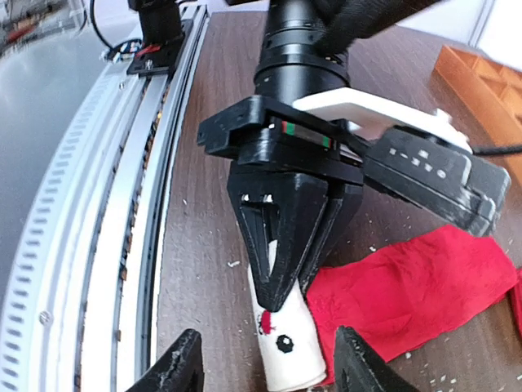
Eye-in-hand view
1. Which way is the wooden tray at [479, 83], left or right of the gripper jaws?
right
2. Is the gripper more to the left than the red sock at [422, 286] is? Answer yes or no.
yes
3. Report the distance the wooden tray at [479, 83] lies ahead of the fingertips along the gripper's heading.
approximately 26.0 centimeters
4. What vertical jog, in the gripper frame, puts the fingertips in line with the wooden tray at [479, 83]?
up by 11.5 centimeters
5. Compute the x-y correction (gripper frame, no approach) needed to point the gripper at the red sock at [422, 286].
right by 10.5 centimeters, then down by 3.4 centimeters
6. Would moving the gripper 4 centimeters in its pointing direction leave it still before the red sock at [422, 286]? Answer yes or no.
yes
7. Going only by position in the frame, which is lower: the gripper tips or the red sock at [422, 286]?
the gripper tips
